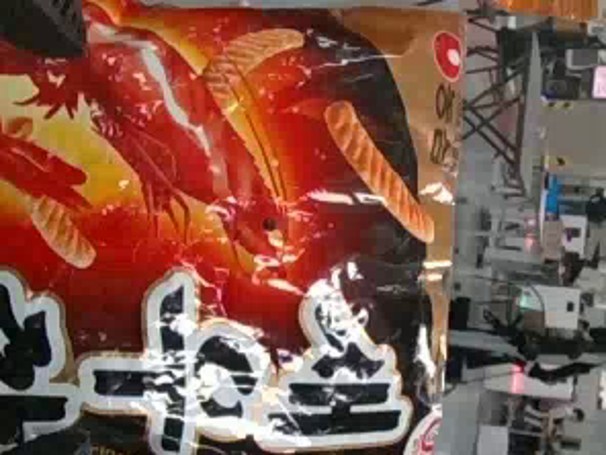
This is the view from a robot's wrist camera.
Locate the spicy shrimp crackers and estimate the distance from the camera (cm). (250, 164), 21.1 cm
From the camera, how far is pixel (400, 427), in cm? 22.6 cm
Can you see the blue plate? no
